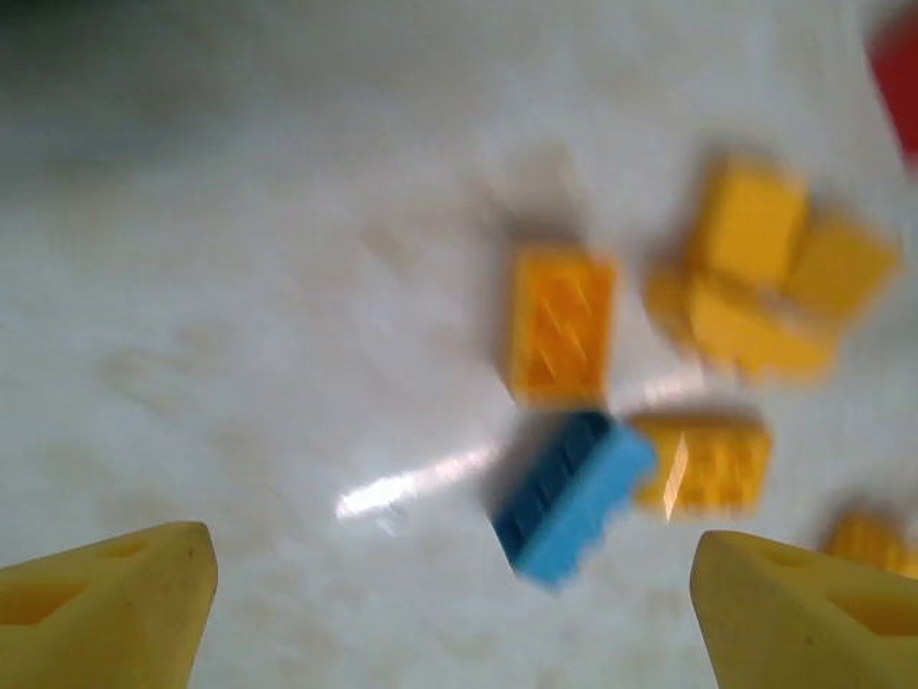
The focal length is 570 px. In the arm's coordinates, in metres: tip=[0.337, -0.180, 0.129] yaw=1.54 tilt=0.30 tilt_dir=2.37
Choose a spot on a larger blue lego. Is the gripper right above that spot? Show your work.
Larger blue lego: pixel (588, 472)
Spot straight below the gripper: (389, 372)
Error right in the image: about 0.064 m
Error up in the image: about -0.031 m
Image right, in the arm's axes = (cos(yaw), sin(yaw)) = (cos(1.54), sin(1.54)) = (0.031, 1.000)
Image up, in the arm's axes = (-sin(yaw), cos(yaw)) = (-1.000, 0.031)
Move = error right * image right + error up * image up = 0.064 * (0.031, 1.000) + (-0.031) * (-1.000, 0.031) = (0.033, 0.063) m
Target = tip + move = (0.337, -0.180) + (0.033, 0.063) = (0.370, -0.117) m
Distance to move = sqrt(0.033^2 + 0.063^2) = 0.071 m
Lined up (within 0.02 m)? 0.071 >= 0.02, so no
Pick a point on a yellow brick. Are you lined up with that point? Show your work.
Yellow brick: pixel (839, 269)
Spot straight below the gripper: (389, 372)
Error right in the image: about 0.157 m
Error up in the image: about 0.037 m
Image right, in the arm's axes = (cos(yaw), sin(yaw)) = (cos(1.54), sin(1.54)) = (0.031, 1.000)
Image up, in the arm's axes = (-sin(yaw), cos(yaw)) = (-1.000, 0.031)
Move = error right * image right + error up * image up = 0.157 * (0.031, 1.000) + 0.037 * (-1.000, 0.031) = (-0.032, 0.158) m
Target = tip + move = (0.337, -0.180) + (-0.032, 0.158) = (0.305, -0.022) m
Distance to move = sqrt((-0.032)^2 + 0.158^2) = 0.161 m
Lined up (within 0.02 m)? 0.161 >= 0.02, so no
